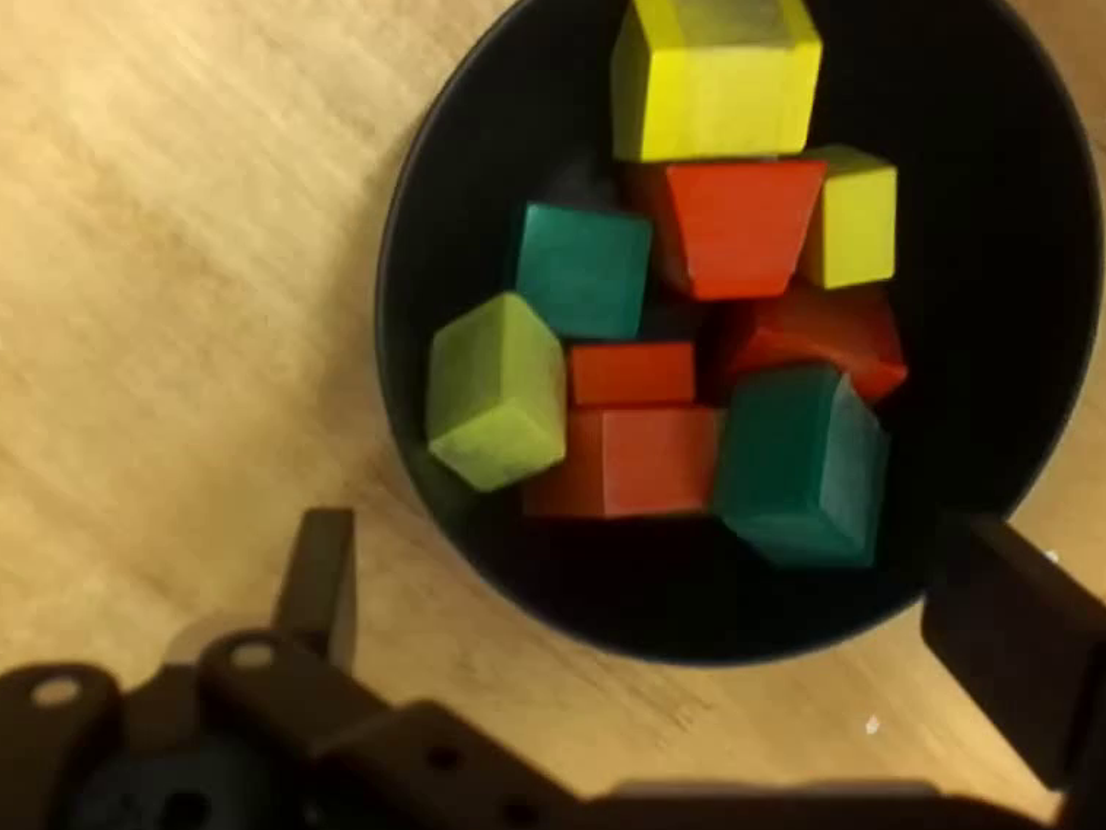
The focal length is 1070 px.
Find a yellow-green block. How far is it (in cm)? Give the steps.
Pixel: (848, 256)
Edges: (847, 285), (850, 148)
Size in the image = sqrt((850 - 847)^2 + (285 - 148)^2) = 137 px
True size: about 3.5 cm
Depth = focal length * true size / size in the image = 1070 * 3.5 / 137 = 27.3 cm
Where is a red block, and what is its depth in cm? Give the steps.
Pixel: (731, 209)
Edges: (727, 163), (732, 298)
Size in the image = sqrt((732 - 727)^2 + (298 - 163)^2) = 135 px
True size: about 3.3 cm
Depth = focal length * true size / size in the image = 1070 * 3.3 / 135 = 26.2 cm
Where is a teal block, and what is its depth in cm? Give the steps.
Pixel: (582, 256)
Edges: (515, 265), (644, 282)
Size in the image = sqrt((644 - 515)^2 + (282 - 265)^2) = 130 px
True size: about 3.4 cm
Depth = focal length * true size / size in the image = 1070 * 3.4 / 130 = 28.0 cm
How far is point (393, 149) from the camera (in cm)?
29.0
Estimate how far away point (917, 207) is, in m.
0.287
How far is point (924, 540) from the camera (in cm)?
27.4
